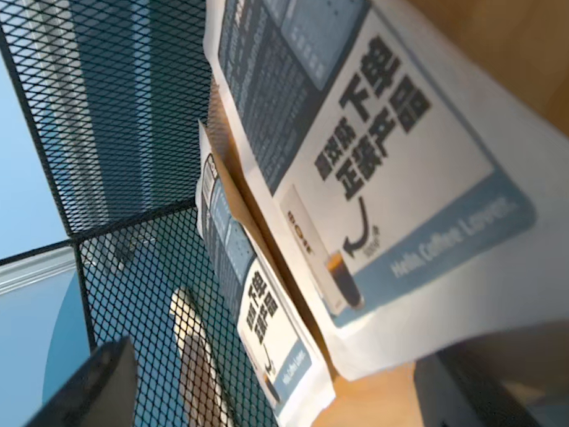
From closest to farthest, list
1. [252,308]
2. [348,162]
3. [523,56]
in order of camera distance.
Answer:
[523,56] < [348,162] < [252,308]

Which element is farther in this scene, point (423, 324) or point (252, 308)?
point (252, 308)

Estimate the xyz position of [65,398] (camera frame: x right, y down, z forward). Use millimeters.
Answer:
(-39, 30, 79)

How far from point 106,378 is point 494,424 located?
0.234ft

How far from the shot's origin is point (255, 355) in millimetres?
195

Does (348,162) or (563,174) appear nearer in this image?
(563,174)

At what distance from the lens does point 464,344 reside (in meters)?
0.095

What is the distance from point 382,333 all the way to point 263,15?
0.274ft

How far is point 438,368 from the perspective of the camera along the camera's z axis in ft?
0.328

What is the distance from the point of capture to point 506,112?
7.0cm

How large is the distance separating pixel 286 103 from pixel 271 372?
0.114 metres

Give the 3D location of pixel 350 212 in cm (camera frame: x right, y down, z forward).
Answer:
(1.6, -0.1, 10.6)

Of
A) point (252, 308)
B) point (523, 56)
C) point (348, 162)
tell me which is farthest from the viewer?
point (252, 308)

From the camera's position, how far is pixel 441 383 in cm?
9.8

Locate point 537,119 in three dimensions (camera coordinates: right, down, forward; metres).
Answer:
(0.040, -0.014, 0.067)

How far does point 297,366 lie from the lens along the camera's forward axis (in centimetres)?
16.3

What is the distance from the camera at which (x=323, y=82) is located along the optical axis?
3.84 inches

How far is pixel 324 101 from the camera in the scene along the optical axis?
100 millimetres

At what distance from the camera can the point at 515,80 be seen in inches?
2.68

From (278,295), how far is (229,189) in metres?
0.049

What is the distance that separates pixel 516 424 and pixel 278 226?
0.253 feet

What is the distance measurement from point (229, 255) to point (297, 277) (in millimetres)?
60
